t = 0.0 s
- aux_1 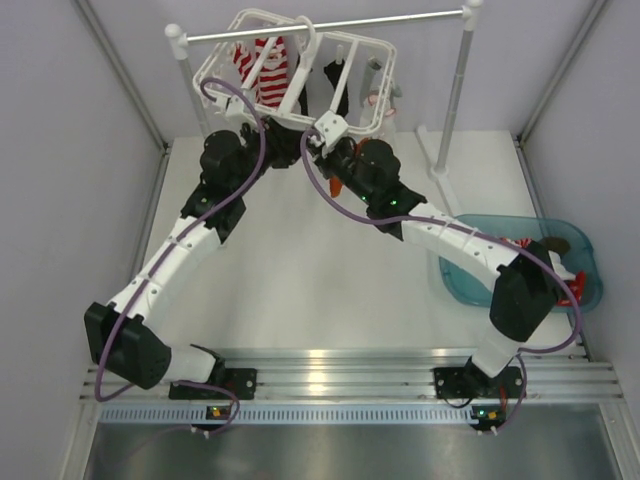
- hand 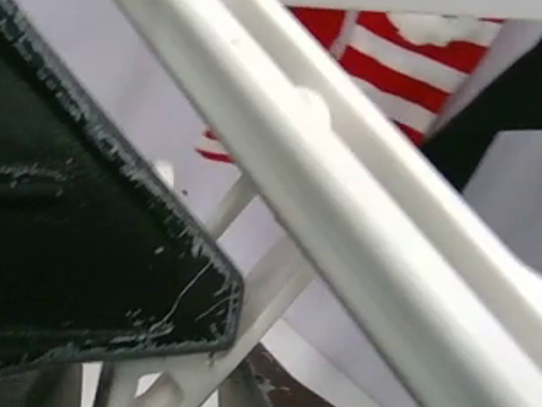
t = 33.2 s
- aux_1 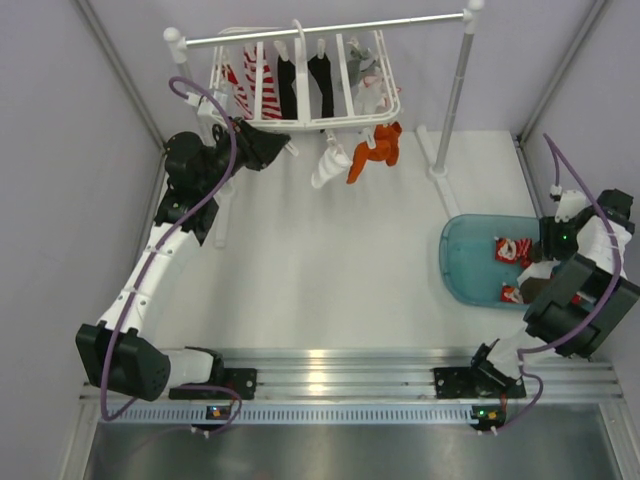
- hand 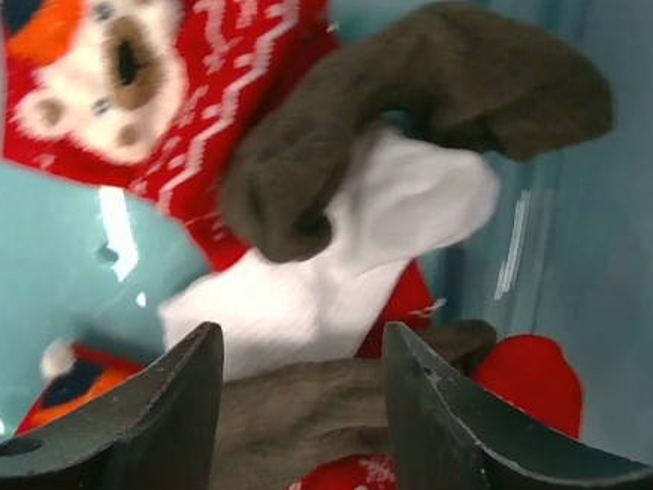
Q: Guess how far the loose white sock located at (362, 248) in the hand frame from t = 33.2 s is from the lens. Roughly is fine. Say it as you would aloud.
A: eighteen centimetres
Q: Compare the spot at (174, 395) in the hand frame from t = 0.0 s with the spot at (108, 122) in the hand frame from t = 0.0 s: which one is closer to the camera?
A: the spot at (108, 122) in the hand frame from t = 0.0 s
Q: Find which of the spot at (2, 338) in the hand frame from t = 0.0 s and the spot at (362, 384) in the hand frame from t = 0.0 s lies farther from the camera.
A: the spot at (362, 384) in the hand frame from t = 0.0 s
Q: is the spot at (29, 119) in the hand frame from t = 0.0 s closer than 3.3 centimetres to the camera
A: nope
